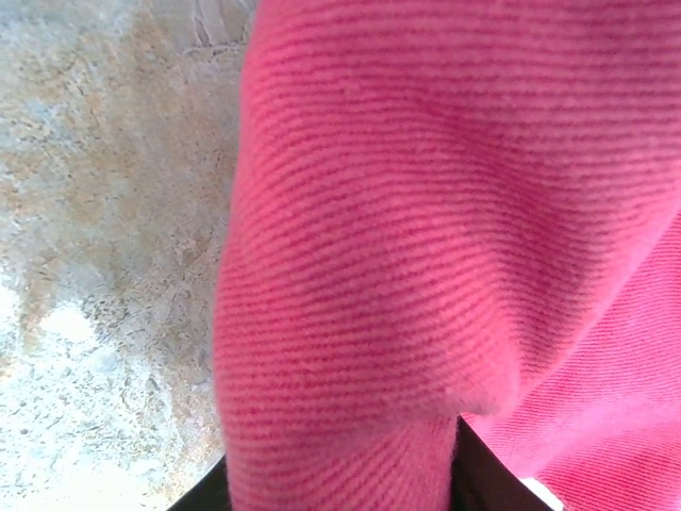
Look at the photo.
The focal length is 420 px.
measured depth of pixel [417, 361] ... 6 centimetres
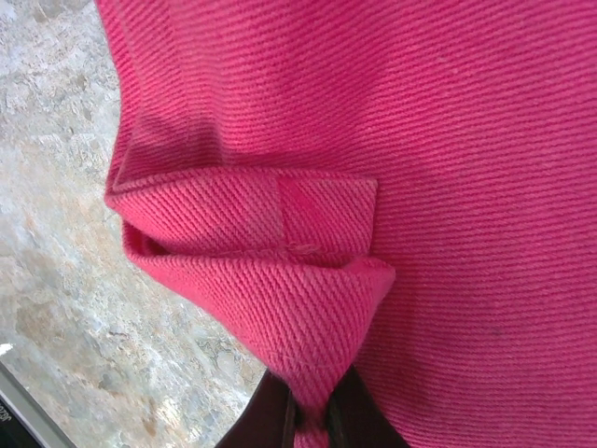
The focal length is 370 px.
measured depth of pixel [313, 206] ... 9 centimetres
